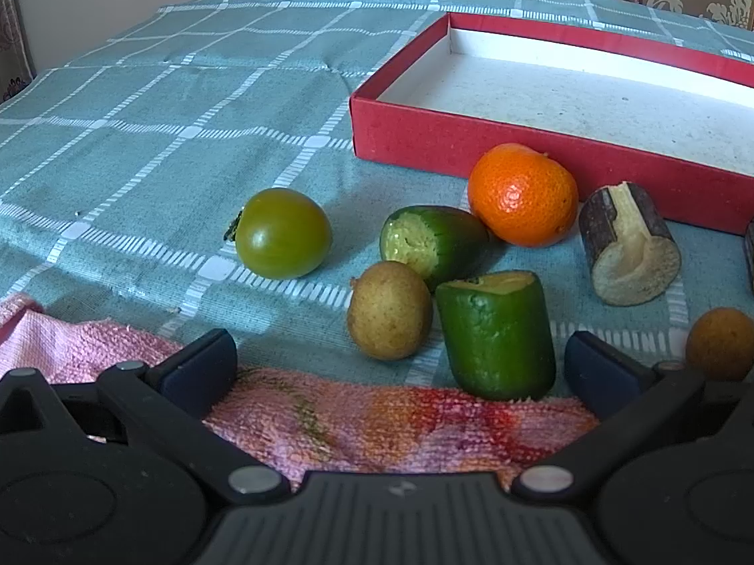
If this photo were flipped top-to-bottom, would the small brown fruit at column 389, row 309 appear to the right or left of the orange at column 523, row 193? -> left
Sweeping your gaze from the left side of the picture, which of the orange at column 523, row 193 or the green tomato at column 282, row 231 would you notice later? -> the orange
